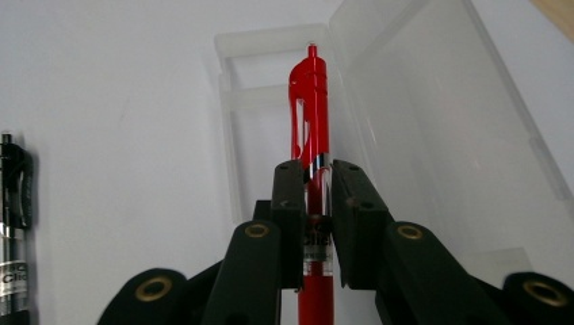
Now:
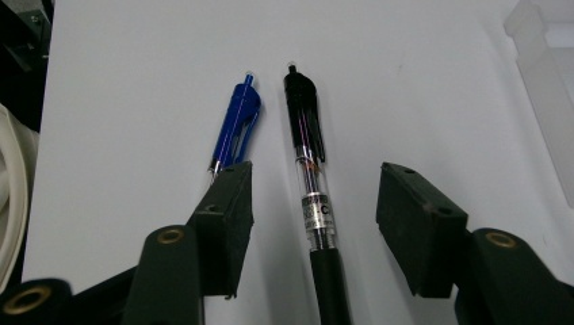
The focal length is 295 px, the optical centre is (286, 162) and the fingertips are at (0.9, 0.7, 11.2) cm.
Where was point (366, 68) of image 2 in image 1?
[89, 122]
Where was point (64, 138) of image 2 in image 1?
out of view
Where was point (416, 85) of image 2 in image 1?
[133, 133]
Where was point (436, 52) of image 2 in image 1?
[157, 96]
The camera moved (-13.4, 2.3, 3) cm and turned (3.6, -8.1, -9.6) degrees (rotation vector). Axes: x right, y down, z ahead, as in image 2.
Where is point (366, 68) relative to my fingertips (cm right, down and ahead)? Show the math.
Match in image 1: (89, 122)
Lens distortion: small
Corrected for the turn = (89, 122) rotated by (-3.6, 8.1, 9.6) degrees = (153, 117)
Disparity in x = 153 - 366 = -213 px
Pixels from centre = 153 - 286 = -133 px
Depth = (focal length · move right - pixels from centre · move ahead) / disparity = (295 · (-13.4) - (-133) · 3) / (-213) = (-3953 - (-399)) / (-213) = -3554 / (-213) = 16.7 cm
Right of the camera = (x - centre x) · depth / focal length = (366 - 286) · 16.7 / 295 = 4.5 cm
Down from the camera = (y - centre y) · depth / focal length = (68 - 162) · 16.7 / 295 = -5.3 cm
Offset = (right, down, depth) - fingertips = (4.5, -5.3, 16.7) - (0.9, 0.7, 11.2) = (3.6, -6.0, 5.5) cm
Is that point where the fingertips would close? no
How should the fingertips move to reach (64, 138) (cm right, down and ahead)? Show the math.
Match in image 1: out of view, so can't triangulate
Estimated depth ≈ 15.3 cm
Right of the camera = (x - centre x) · depth / focal length = (64 - 286) · 15.3 / 295 = -11.5 cm
Down from the camera = (y - centre y) · depth / focal length = (138 - 162) · 15.3 / 295 = -1.2 cm
Offset = (right, down, depth) - fingertips = (-11.5, -1.2, 15.3) - (0.9, 0.7, 11.2) = (-12.4, -1.9, 4.1) cm
Is that point where the fingertips would close? no
